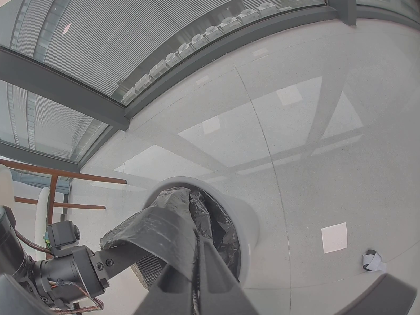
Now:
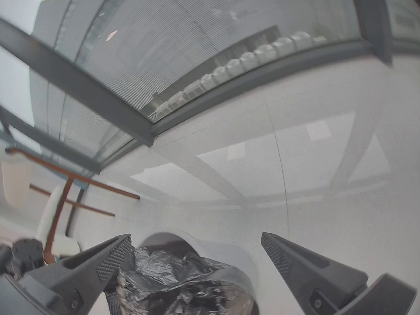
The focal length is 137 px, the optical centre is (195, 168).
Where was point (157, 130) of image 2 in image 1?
[130, 112]
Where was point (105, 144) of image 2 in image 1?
[79, 141]
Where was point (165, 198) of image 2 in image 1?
[152, 176]
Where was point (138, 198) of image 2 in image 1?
[126, 182]
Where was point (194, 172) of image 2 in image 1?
[175, 144]
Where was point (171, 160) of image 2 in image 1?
[150, 139]
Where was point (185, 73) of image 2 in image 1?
[151, 52]
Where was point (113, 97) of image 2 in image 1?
[79, 89]
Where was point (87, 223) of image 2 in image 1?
[80, 227]
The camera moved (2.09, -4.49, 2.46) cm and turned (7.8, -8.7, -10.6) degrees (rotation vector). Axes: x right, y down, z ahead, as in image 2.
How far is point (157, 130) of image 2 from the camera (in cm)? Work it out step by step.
In image 1: (130, 112)
Lens distortion: too large to triangulate
Depth ≈ 92.6 cm
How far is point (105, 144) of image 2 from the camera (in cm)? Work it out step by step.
In image 1: (79, 141)
Lens distortion: too large to triangulate
Depth ≈ 125.6 cm
